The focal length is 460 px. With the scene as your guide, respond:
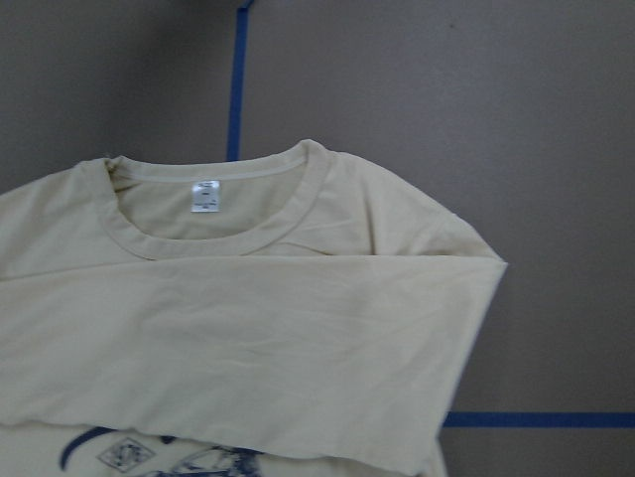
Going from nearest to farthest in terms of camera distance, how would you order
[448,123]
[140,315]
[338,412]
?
[338,412] < [140,315] < [448,123]

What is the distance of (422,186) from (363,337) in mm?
127

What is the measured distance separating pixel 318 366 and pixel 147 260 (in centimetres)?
15.5

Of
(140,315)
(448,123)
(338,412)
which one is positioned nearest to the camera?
(338,412)

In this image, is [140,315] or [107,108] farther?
[107,108]

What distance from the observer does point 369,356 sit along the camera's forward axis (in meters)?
0.331

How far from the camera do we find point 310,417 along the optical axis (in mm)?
320

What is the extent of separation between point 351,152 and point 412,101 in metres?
0.068

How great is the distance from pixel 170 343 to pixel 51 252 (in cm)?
12.2

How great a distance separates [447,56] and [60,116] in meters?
0.337

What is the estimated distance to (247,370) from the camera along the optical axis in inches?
13.05

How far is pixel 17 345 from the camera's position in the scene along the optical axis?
0.341 meters

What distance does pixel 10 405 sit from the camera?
12.86 inches

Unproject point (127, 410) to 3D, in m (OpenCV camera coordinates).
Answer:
(-0.136, 0.124, 0.327)

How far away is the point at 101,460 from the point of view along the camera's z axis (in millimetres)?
319

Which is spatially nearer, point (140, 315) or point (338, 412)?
point (338, 412)

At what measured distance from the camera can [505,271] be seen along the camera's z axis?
1.130 ft

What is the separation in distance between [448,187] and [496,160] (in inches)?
1.78

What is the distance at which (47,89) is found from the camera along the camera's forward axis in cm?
40.0

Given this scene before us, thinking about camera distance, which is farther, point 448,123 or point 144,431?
point 448,123

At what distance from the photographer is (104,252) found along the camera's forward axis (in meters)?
0.359

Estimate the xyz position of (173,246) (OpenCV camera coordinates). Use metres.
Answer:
(-0.113, 0.008, 0.358)

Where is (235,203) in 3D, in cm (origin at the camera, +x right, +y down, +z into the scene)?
(-6.6, -2.7, 36.6)
